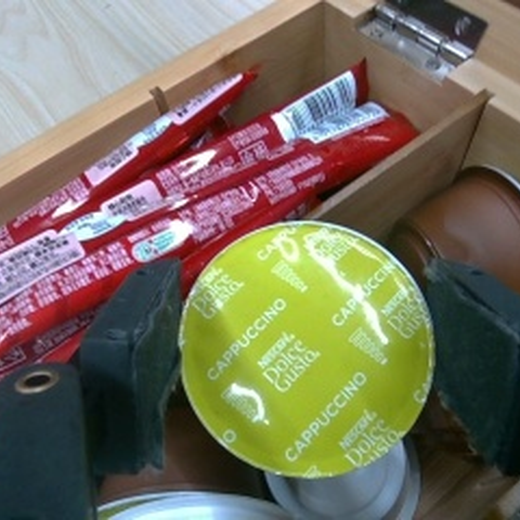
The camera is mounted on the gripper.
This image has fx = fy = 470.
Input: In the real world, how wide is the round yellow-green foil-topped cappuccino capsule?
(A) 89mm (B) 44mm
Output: B
